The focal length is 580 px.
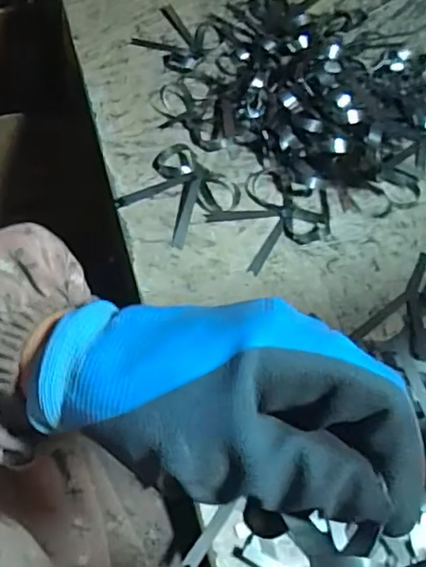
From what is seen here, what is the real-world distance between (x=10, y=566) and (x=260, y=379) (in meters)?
0.20

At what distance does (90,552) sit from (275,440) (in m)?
0.27

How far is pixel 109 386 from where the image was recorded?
0.654 ft

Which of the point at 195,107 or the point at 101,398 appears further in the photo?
the point at 195,107

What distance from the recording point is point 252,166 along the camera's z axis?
1.935ft

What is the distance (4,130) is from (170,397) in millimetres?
735

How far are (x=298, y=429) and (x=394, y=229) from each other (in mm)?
421

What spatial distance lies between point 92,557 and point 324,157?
41.1 cm

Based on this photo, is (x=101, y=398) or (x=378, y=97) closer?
(x=101, y=398)

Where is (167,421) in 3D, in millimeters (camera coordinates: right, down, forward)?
(-16, 46, 190)

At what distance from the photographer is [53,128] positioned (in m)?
0.82

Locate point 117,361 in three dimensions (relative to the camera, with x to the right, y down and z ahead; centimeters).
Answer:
(-3.3, 2.7, 19.9)

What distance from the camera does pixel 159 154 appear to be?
1.885 ft

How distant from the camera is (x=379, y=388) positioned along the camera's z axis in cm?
19.0

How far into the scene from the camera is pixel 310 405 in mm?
195

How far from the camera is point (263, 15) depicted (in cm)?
65.4

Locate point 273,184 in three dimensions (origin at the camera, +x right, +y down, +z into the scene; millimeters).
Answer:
(57, -96, 584)

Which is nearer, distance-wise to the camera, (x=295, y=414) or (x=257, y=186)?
(x=295, y=414)

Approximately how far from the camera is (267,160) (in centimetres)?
59.6

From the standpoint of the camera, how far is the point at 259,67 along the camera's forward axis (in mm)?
606

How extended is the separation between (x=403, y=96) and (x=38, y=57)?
557 mm
